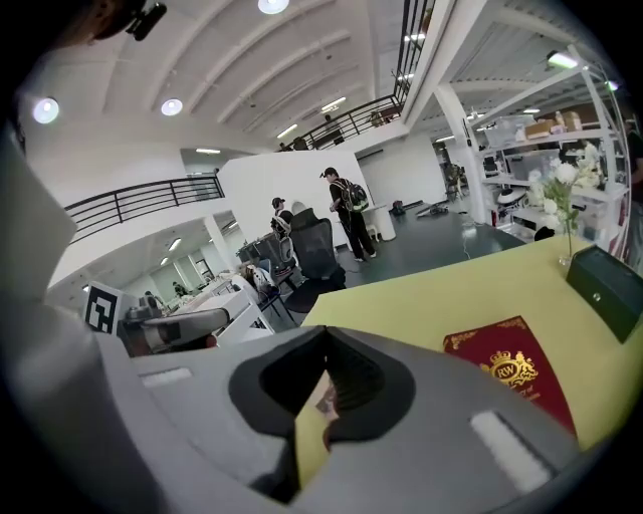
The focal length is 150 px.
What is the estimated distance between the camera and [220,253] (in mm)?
3764

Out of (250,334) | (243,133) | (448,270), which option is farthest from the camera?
(243,133)

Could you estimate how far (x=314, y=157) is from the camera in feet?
9.938

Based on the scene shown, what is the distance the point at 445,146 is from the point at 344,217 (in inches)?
238.40

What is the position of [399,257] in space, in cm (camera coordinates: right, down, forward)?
(113.5, 8.6, 218.1)

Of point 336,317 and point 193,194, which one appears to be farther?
point 193,194

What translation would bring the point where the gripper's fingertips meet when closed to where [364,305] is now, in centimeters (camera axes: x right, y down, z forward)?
(14.2, 13.5, 39.5)

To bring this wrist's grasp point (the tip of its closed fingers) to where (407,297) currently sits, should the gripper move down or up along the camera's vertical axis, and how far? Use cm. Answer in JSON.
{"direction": "down", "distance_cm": 9.6}

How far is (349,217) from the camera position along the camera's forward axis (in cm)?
241.0

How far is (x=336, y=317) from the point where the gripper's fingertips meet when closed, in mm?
439

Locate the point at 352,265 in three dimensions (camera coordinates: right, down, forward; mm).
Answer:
(474, 241, 2634)

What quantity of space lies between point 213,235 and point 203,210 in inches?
29.75

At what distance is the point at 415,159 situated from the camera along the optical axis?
436.7 centimetres

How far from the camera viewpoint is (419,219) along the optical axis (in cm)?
341.4

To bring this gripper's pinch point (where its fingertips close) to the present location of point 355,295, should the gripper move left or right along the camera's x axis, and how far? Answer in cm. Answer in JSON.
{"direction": "right", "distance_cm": 12.5}

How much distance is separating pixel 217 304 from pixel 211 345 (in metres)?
1.266

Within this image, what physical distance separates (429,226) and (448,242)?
0.991 meters

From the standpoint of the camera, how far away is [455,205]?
136.04 inches

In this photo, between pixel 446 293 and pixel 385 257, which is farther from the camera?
pixel 385 257

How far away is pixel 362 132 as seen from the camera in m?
3.995

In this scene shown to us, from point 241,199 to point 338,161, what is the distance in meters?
2.911

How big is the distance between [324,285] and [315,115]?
8.075 meters

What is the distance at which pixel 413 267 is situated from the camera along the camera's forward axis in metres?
1.794

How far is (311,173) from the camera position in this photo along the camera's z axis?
125.90 inches

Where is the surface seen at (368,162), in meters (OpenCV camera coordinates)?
(1.515, -3.183, 4.788)

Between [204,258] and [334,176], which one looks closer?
[334,176]

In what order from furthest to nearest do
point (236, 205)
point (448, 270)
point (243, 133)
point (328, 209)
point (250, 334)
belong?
point (243, 133), point (236, 205), point (328, 209), point (250, 334), point (448, 270)
